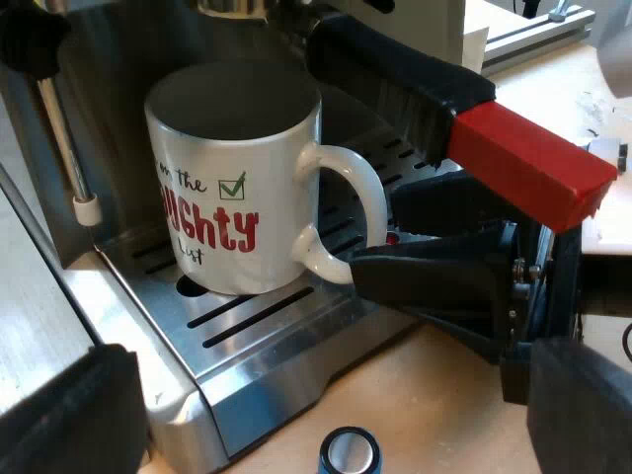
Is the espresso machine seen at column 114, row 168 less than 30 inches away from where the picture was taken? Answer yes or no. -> Yes
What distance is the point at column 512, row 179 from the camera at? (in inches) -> 6.9 inches
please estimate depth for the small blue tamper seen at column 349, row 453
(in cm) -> 23.7 centimetres
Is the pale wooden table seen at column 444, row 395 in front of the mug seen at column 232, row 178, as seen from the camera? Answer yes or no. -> No
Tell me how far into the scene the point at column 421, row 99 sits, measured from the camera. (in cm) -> 19.0 centimetres
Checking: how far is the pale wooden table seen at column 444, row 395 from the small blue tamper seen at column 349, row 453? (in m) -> 0.118 metres
